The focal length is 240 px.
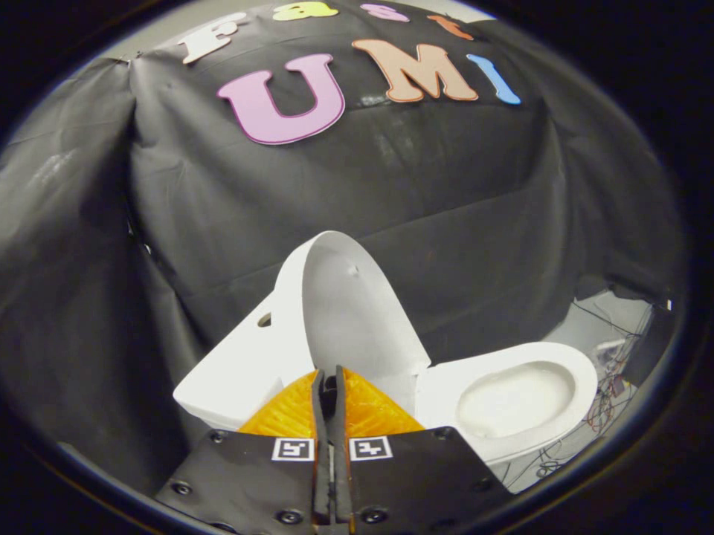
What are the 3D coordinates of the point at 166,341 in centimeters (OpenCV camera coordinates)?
(-43.4, 19.2, 40.8)

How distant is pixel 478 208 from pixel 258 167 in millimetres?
619

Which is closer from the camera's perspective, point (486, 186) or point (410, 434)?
point (410, 434)

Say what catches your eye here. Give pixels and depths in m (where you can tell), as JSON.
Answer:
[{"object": "white toilet", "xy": [507, 401]}, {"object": "tank", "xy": [240, 365]}, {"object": "black cloth wall", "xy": [224, 208], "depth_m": 0.514}]

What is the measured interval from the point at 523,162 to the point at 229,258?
1.002m

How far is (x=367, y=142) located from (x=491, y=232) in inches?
18.78

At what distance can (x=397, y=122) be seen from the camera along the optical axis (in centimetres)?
51.8

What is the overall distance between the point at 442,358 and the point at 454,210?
22.02 inches

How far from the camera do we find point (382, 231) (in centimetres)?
61.4

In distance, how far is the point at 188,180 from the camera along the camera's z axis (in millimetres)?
471

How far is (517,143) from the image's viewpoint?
1.953 ft

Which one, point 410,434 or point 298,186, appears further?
point 298,186

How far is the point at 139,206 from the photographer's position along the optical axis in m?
0.438

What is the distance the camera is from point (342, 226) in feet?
1.940

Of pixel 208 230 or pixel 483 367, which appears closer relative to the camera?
pixel 483 367

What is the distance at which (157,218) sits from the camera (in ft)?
1.523

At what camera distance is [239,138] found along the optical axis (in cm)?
46.9

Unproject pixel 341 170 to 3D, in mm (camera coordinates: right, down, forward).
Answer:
(-34, -270, 547)
